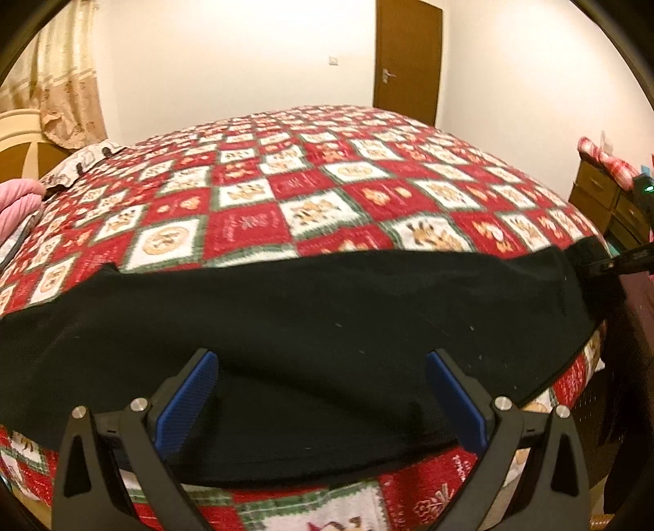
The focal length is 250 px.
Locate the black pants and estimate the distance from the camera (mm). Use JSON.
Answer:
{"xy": [311, 323], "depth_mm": 152}

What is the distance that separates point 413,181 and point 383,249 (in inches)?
7.71

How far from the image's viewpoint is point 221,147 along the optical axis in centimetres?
53.5

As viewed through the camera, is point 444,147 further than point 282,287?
Yes

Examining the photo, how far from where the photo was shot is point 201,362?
0.095m

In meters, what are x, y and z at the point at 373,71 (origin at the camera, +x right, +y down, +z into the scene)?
(0.548, -2.104, 1.844)

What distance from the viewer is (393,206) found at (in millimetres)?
270

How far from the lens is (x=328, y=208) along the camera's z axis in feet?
0.889

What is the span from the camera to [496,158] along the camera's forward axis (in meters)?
0.567

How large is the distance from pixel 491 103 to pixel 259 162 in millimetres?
2565

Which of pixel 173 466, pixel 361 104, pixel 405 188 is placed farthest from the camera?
pixel 361 104

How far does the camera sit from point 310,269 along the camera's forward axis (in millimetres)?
181

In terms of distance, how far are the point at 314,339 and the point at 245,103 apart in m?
2.322

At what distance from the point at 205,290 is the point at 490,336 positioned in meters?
0.202

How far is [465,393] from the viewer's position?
0.070 metres

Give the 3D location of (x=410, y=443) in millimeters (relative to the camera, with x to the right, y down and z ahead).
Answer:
(46, 84, 101)

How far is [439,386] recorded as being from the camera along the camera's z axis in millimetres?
88

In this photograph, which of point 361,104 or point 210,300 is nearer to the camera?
point 210,300
